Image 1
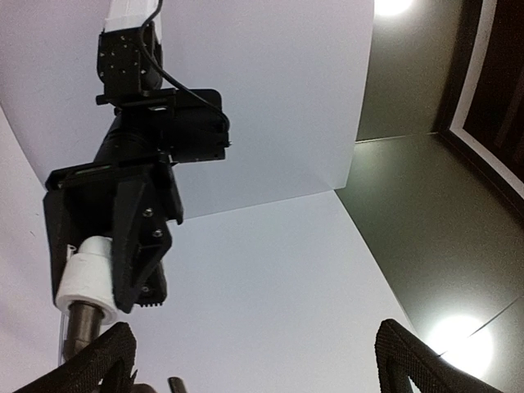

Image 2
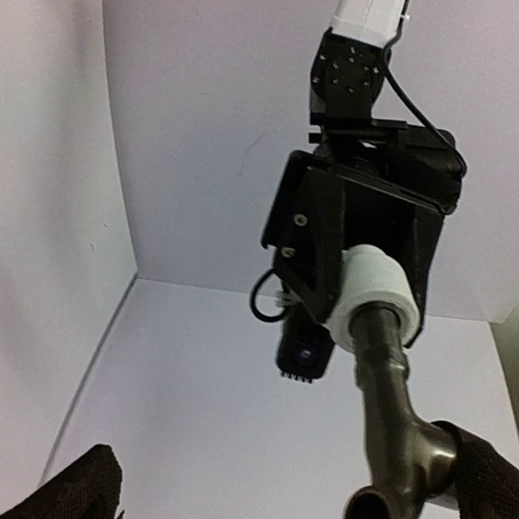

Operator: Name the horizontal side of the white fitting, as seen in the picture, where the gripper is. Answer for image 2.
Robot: Left.
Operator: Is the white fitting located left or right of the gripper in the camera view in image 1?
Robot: Left.
